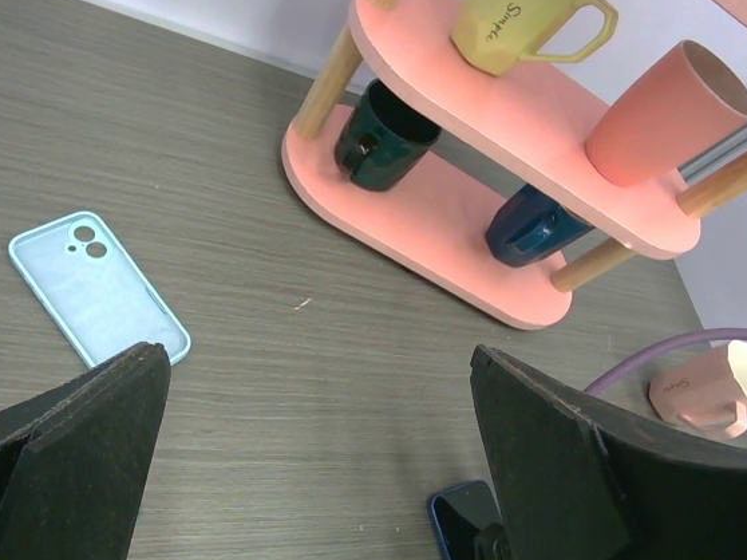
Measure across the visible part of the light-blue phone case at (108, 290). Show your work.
Real size ≈ 8.0 cm
Endpoints: (59, 328), (139, 267)
Size in the image = sqrt((139 - 59)^2 + (328 - 267)^2) = 101 px
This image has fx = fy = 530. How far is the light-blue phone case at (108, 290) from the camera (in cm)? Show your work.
Distance from the camera = focal length * real size / size in the image = 530 * 8.0 / 101 = 42.0 cm
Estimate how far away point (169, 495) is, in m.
0.374
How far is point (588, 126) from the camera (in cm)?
49.9
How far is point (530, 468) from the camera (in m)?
0.108
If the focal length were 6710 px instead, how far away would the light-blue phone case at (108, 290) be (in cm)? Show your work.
Distance from the camera = focal length * real size / size in the image = 6710 * 8.0 / 101 = 531.5 cm
